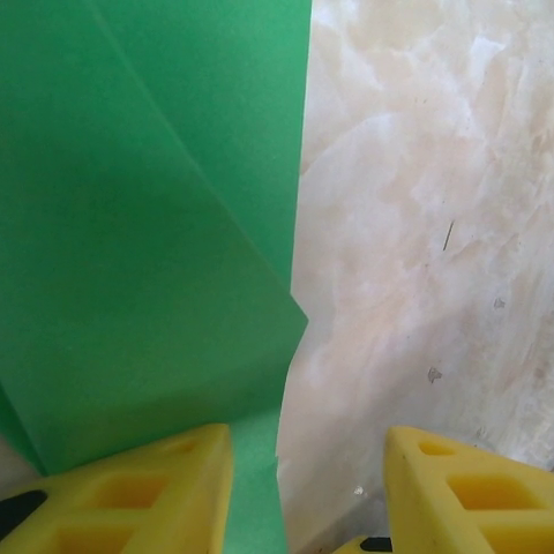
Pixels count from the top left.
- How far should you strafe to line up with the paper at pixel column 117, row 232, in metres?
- 0.028 metres left
